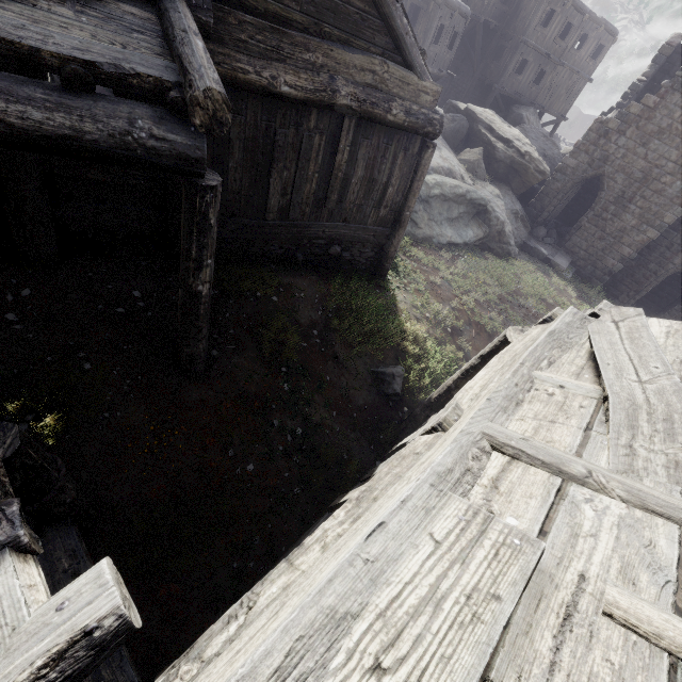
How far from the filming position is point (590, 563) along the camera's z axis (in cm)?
141

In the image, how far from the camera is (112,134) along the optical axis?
123 inches

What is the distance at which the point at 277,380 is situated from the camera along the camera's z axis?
21.5 feet

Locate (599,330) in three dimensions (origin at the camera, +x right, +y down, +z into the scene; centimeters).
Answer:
(221, -9, 292)

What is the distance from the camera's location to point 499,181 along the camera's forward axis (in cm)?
1914

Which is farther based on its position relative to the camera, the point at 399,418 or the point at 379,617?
the point at 399,418

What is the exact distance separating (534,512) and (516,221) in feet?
66.4

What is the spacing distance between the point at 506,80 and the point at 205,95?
1224 inches

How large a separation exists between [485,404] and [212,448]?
14.8 ft

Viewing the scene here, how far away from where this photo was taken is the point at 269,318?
6695 millimetres

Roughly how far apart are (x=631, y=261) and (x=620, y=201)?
3.62 meters

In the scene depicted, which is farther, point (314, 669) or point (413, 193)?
point (413, 193)

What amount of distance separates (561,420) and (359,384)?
5.19 m

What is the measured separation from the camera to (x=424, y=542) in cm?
150

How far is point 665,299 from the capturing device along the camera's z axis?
69.7ft

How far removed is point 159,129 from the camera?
10.8ft

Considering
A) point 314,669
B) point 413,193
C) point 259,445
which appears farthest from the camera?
point 413,193

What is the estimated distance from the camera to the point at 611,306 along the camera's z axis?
148 inches

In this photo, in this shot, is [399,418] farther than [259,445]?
Yes

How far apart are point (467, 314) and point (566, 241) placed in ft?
46.0

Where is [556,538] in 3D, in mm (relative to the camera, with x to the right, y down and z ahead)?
(962, 881, 1520)

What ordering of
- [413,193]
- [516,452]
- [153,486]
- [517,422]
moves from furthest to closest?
[413,193] > [153,486] > [517,422] > [516,452]

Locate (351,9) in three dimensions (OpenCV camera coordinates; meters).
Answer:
(0.15, -4.86, 5.00)
